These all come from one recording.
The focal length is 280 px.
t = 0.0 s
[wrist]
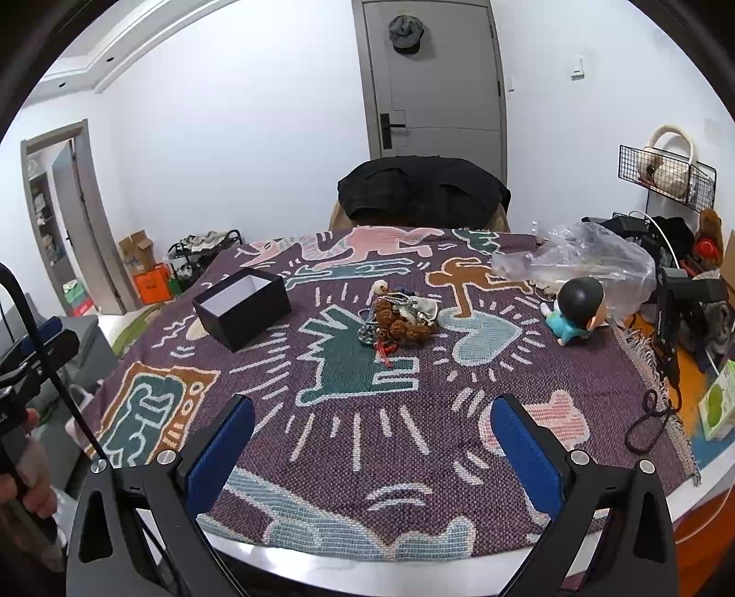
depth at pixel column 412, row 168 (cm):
75
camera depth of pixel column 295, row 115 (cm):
142
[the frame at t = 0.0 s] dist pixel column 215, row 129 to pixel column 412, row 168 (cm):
165
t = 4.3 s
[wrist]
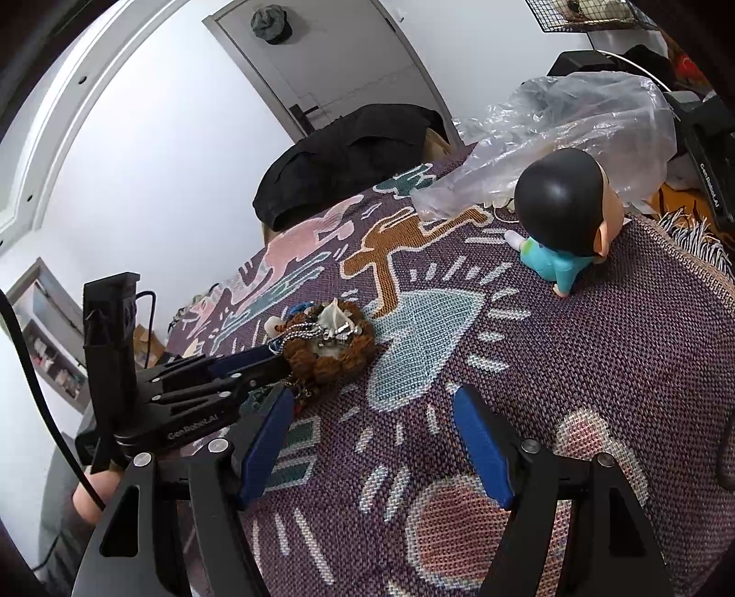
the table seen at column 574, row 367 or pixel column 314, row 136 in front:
table seen at column 574, row 367
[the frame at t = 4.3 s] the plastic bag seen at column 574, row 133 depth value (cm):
12
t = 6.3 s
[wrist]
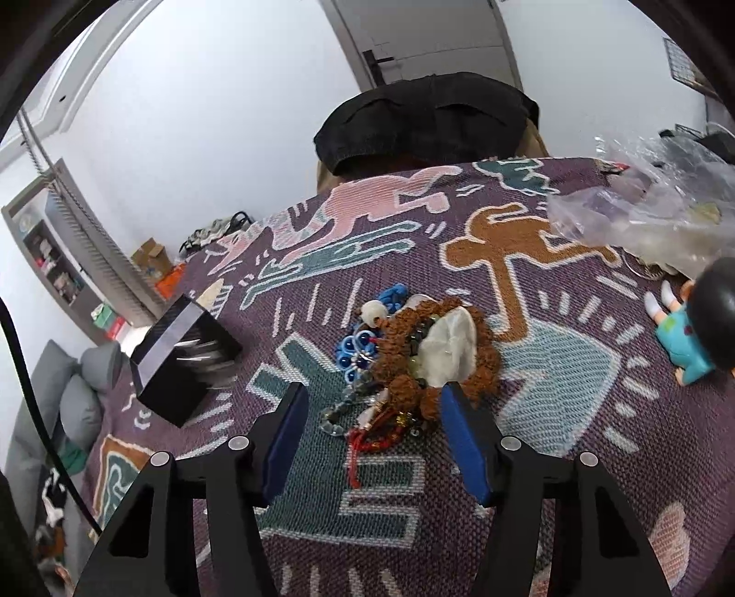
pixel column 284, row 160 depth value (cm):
150
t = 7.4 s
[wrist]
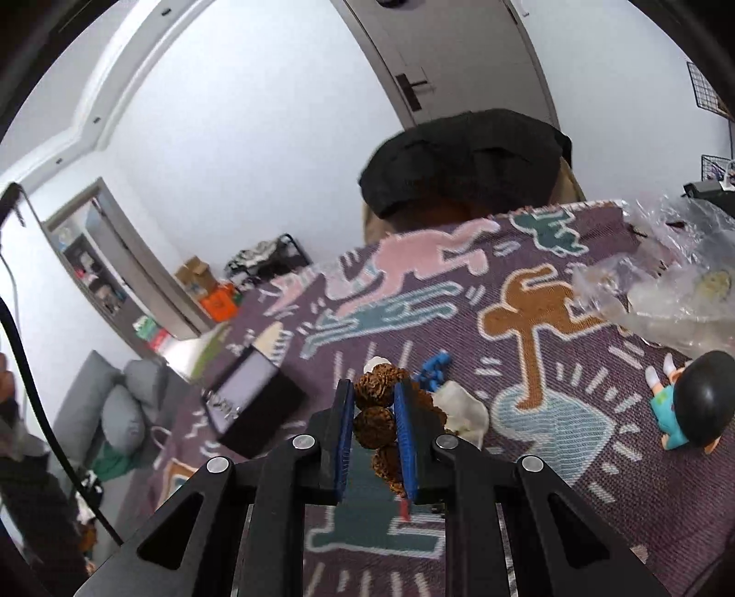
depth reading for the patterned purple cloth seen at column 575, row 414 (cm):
18
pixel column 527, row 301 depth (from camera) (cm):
29
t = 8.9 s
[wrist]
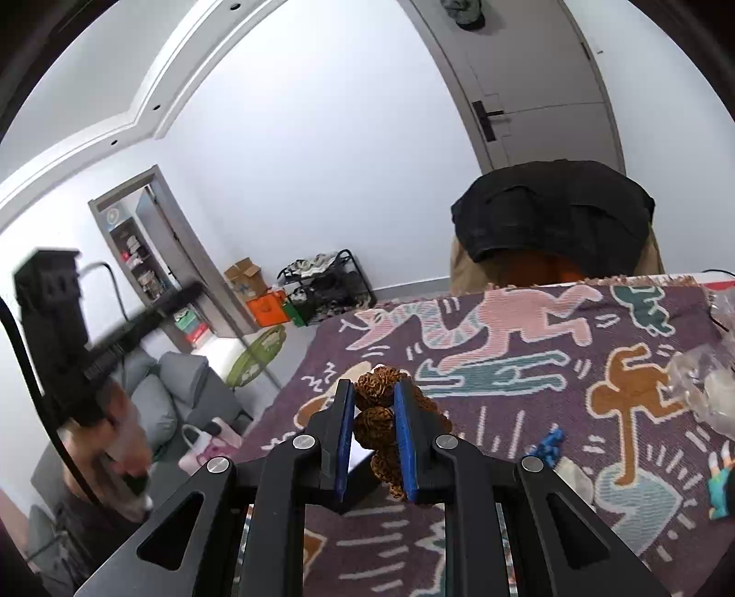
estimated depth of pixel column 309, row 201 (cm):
186
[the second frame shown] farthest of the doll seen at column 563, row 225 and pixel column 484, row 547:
doll seen at column 563, row 225
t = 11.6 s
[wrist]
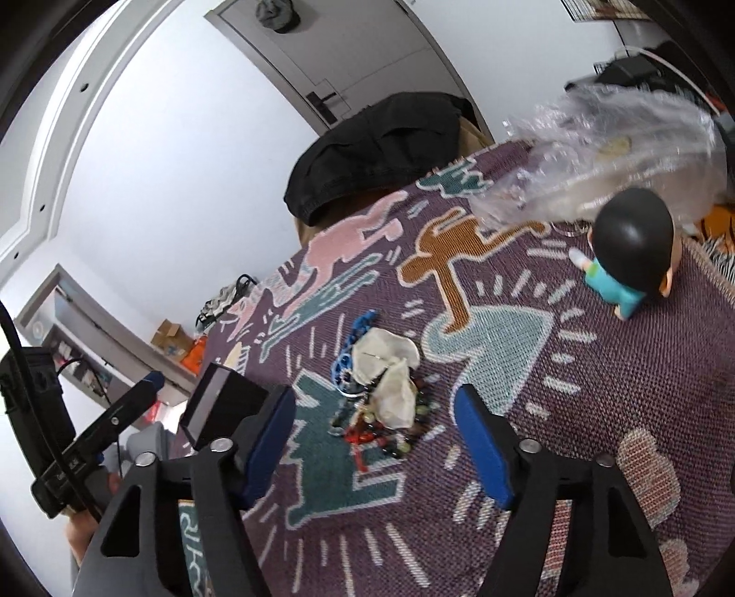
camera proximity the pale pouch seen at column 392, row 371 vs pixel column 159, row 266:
pale pouch seen at column 392, row 371
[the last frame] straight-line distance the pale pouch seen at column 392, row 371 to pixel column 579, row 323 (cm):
15
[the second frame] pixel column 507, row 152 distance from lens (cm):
16
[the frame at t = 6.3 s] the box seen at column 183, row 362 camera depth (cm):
22
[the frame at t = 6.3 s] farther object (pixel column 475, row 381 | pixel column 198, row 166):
pixel column 198, row 166
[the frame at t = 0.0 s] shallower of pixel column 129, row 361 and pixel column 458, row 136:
pixel column 129, row 361
